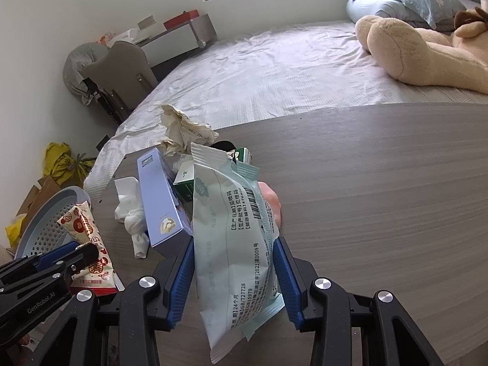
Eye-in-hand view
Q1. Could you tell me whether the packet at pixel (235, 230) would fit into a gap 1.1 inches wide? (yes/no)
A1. No.

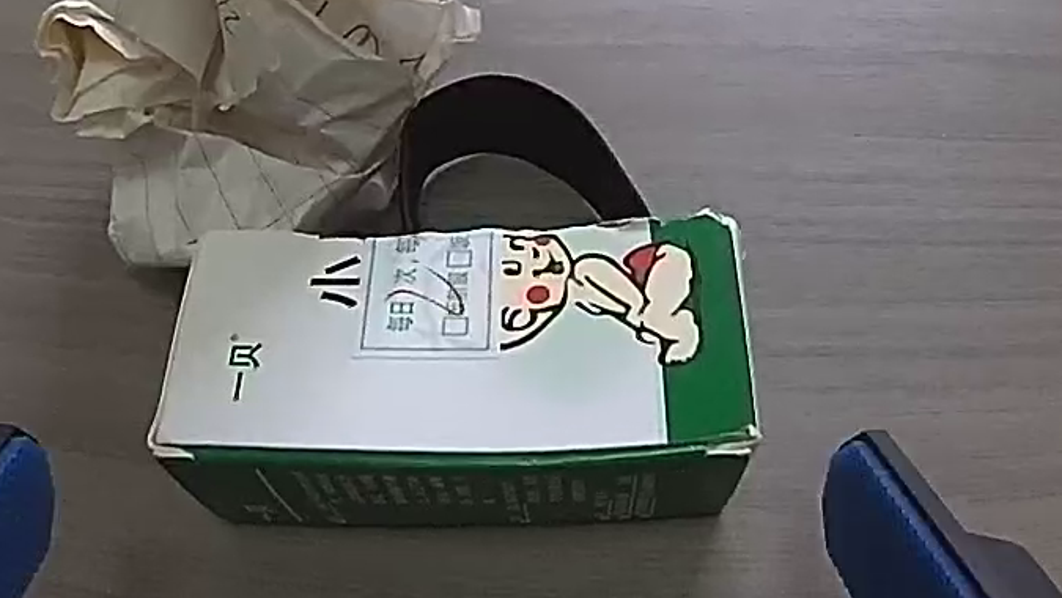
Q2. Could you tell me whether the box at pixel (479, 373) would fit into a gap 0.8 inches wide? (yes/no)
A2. No.

